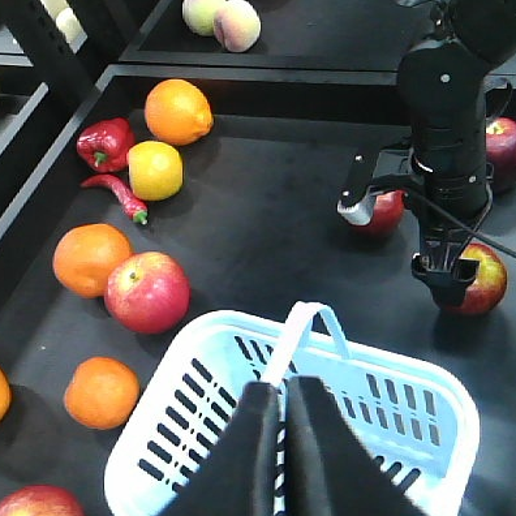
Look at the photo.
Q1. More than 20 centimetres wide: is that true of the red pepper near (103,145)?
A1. nope

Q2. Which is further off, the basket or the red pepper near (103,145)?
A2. the red pepper

